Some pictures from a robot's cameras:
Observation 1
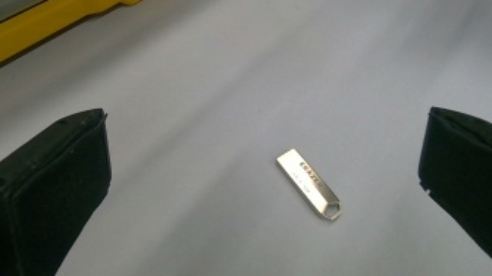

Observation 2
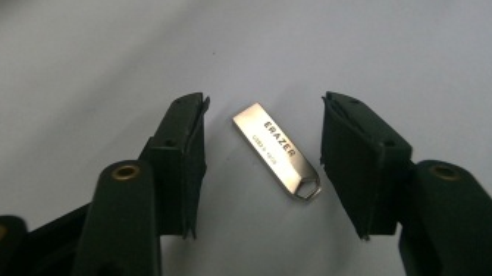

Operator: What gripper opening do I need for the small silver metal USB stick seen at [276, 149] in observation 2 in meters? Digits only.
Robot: 0.012
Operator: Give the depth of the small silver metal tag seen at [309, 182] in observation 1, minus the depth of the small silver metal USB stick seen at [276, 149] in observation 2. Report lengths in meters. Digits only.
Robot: 0.043
